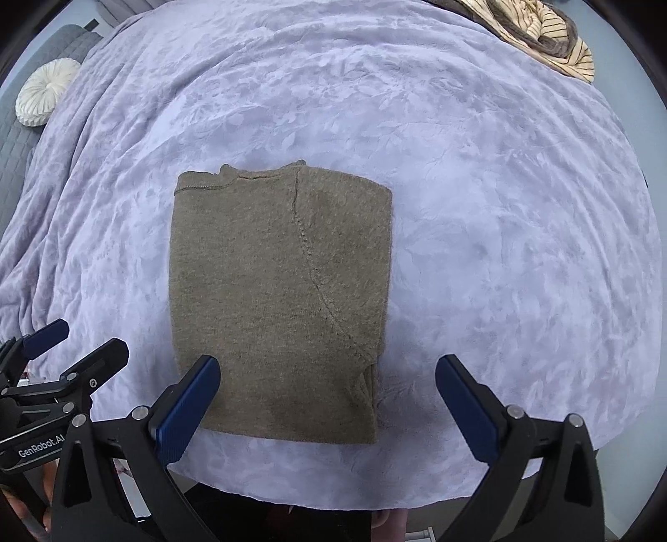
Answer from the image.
[INFO] the spot at pixel (x=317, y=467) observed depth: 21.6cm
[INFO] the spot at pixel (x=324, y=260) observed depth: 20.6cm
[INFO] the spot at pixel (x=368, y=503) observed depth: 20.6cm
[INFO] the spot at pixel (x=411, y=169) observed depth: 24.1cm
[INFO] the spot at pixel (x=383, y=151) observed depth: 24.7cm
